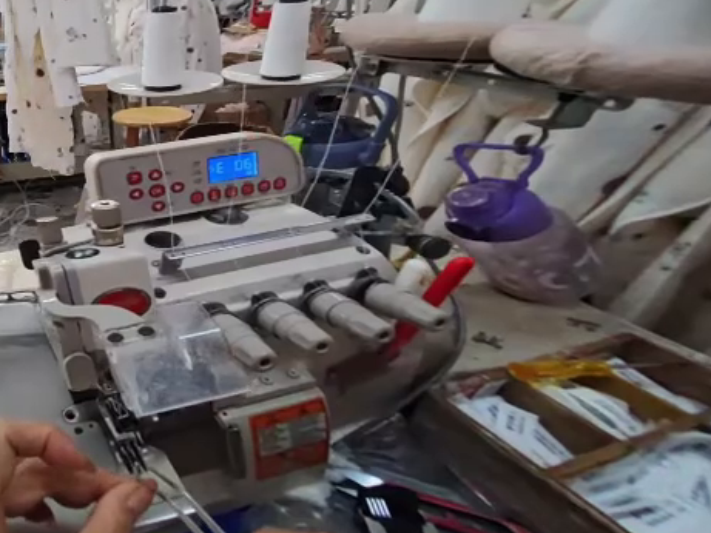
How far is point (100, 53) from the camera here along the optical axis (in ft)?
3.226

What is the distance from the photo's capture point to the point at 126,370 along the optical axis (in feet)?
0.622

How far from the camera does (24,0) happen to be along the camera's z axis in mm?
863

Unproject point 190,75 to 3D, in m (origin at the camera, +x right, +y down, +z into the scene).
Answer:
(-0.140, -0.271, 0.508)

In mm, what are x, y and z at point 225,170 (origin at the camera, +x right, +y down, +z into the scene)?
(-70, -81, 340)

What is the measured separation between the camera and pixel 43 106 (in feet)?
3.541

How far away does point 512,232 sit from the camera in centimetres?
57.7

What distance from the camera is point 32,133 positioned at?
1.093 m

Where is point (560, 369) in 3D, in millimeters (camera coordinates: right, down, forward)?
(124, 89, 514)

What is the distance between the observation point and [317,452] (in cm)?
37.7

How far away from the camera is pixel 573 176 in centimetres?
71.9

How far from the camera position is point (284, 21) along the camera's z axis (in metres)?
0.513
